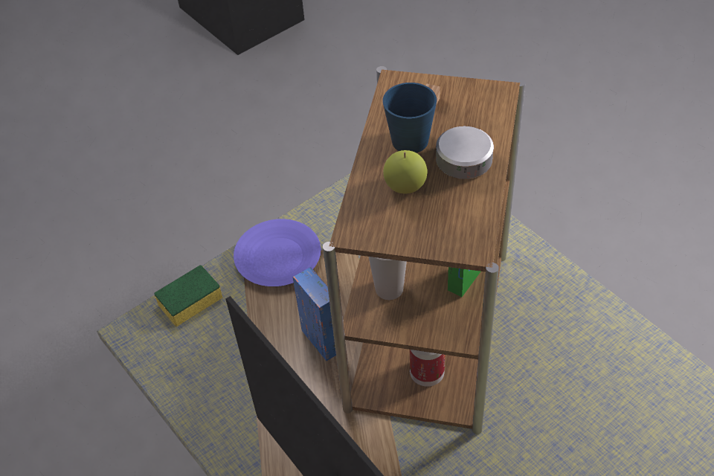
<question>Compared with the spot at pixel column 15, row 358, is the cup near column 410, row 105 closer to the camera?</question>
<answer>Yes</answer>
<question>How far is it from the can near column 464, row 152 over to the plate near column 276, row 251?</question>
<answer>2.1 feet</answer>
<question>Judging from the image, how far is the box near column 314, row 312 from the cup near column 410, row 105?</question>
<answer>1.4 feet</answer>
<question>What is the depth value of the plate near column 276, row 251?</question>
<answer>6.2 feet</answer>
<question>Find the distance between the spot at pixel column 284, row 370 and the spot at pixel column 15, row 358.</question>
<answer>5.1 feet</answer>
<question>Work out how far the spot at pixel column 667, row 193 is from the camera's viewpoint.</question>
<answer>9.2 feet</answer>
